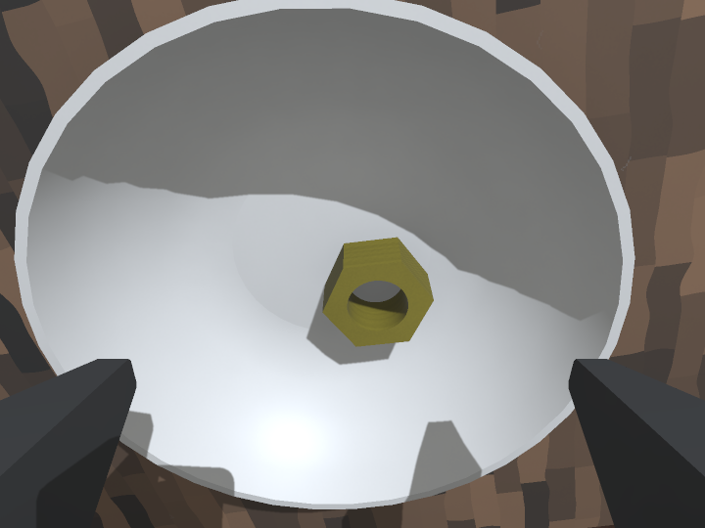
Left of the end effector or right of it, where's the nut?
=> Right.
Left of the end effector or right of it, where's the bowl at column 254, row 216?
=> Left.
Left of the end effector or right of it, where's the spot at column 206, row 326?
=> Left.
Left of the end effector or right of it, where's the spot at column 575, row 477?
=> Right.
Left of the end effector or right of it, where's the spot at column 120, row 494?
=> Left.
What's the along-axis gap between the gripper tips and the nut?
=> 0.062m.
How much does the wrist need to advance for the fingertips to be even with the bowl?
=> 0.070m.
